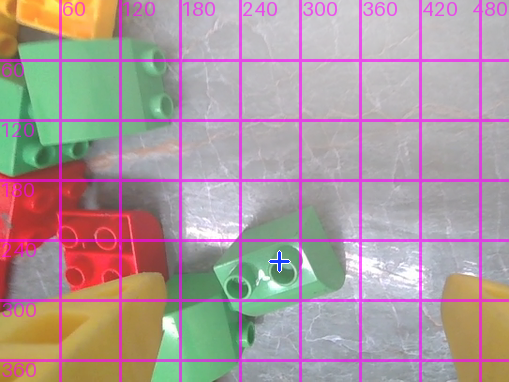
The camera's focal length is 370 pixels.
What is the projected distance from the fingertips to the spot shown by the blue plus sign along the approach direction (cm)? 1.7 centimetres
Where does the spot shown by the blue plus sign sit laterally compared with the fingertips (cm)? left: 0.8 centimetres
